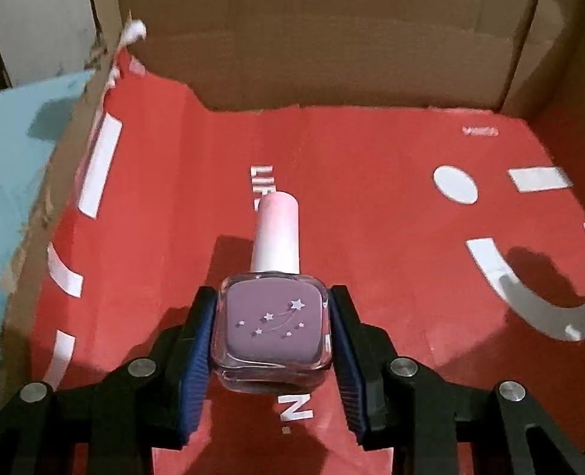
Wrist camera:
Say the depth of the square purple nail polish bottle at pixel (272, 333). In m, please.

~0.104 m

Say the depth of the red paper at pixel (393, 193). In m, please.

~0.202 m

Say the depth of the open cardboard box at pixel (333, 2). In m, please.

~0.183 m

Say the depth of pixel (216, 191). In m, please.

~0.191 m

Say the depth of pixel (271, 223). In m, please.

~0.135 m

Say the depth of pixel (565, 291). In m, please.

~0.171 m

